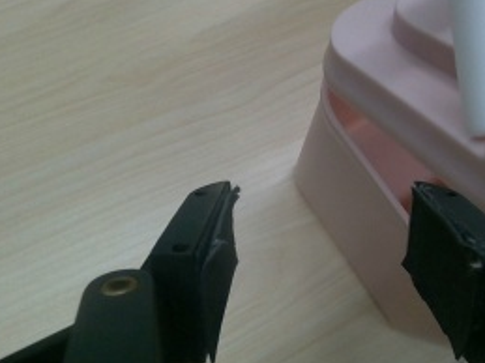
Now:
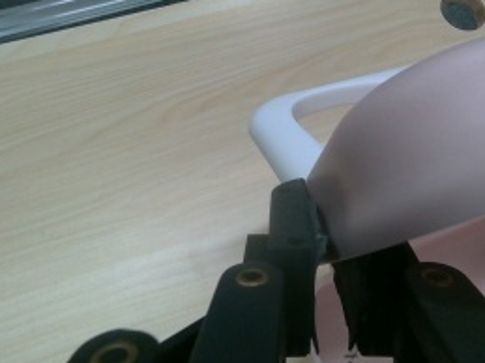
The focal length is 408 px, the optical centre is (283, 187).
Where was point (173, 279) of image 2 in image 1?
[170, 147]
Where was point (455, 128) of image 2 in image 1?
moved
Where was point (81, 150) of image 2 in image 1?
[47, 24]
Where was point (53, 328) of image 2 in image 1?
[42, 210]
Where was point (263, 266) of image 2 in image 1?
on the gripper
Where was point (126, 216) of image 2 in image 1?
[108, 87]
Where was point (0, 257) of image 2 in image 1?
out of view
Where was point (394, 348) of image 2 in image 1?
on the gripper
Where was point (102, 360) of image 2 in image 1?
on the gripper
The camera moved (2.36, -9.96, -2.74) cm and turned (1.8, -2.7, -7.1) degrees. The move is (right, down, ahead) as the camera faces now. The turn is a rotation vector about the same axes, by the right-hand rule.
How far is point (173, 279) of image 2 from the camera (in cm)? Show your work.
Match in image 1: (170, 147)
Lens distortion: small
Without the rotation = (170, 147) rotated by (-1.8, 2.7, 7.1) degrees = (196, 148)
Shift in y = 148 - 279 = -131 px
Pixels from centre = 148 - 187 = -39 px
Depth = (focal length * move down - pixels from centre * move ahead) / shift = (408 * (-9.96) - (-39) * (-2.74)) / (-131) = (-4063.68 - 106.86) / (-131) = -4170.54 / (-131) = 31.8 cm
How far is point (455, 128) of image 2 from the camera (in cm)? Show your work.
Match in image 1: it moved, so can't triangulate
Depth: about 6.2 cm
